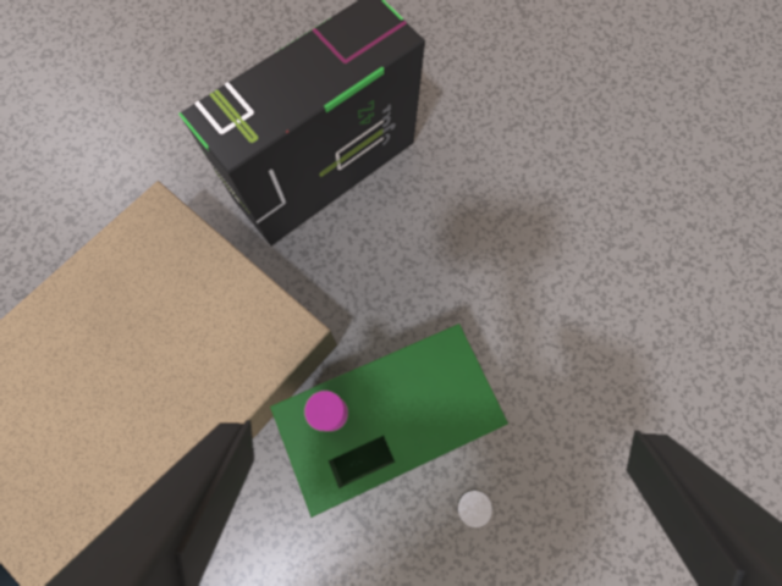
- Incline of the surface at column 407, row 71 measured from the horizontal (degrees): 90
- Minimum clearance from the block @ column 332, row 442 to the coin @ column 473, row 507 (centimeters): 2.8
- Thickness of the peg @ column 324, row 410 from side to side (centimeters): 1.4
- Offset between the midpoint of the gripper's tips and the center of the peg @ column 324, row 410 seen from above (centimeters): 3.7
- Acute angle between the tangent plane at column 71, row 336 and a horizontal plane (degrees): 0
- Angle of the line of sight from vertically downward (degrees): 16
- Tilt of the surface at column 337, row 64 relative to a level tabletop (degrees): 0
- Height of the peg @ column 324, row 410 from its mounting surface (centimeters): 2.5
